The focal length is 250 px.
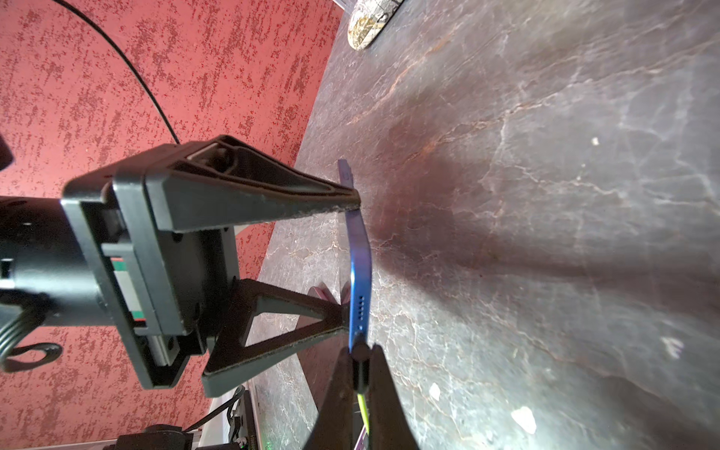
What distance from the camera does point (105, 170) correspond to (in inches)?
3.65

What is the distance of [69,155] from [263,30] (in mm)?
400

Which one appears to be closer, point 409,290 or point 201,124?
point 409,290

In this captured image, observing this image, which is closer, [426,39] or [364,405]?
[364,405]

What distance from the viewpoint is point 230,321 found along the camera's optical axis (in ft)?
0.491

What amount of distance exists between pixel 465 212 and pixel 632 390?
3.95 inches

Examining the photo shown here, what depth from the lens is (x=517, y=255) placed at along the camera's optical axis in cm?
13.2

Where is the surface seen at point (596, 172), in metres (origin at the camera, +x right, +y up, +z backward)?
(0.109, 0.020, -0.114)

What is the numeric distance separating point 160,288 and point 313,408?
213 mm

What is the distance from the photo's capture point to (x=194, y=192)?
0.284 ft

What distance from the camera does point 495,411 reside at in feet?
0.399

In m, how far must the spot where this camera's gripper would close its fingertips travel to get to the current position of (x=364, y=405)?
0.035

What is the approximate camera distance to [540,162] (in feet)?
0.442

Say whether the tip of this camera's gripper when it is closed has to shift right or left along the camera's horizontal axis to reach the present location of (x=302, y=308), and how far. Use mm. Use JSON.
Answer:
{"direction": "left", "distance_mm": 35}

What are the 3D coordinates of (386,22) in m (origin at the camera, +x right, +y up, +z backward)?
(0.040, 0.243, -0.333)

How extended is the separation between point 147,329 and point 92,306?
0.083 feet

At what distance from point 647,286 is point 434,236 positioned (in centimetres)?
10.2

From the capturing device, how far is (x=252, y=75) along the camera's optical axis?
1.709 feet

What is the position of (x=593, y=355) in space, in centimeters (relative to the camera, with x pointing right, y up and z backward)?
(9.4, -5.0, -9.9)

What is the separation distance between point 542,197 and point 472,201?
0.128ft

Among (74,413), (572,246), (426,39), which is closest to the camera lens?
(572,246)

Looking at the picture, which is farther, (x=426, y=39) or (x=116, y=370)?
(x=116, y=370)

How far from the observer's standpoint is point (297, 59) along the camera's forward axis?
558 millimetres

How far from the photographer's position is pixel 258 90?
0.533m

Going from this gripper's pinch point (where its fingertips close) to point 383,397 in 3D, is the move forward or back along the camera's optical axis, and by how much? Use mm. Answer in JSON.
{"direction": "back", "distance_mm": 24}

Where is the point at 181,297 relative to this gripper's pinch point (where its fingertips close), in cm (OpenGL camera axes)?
(-7.3, 2.0, -1.0)

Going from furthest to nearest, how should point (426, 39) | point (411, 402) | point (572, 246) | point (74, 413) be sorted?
point (74, 413) → point (426, 39) → point (411, 402) → point (572, 246)
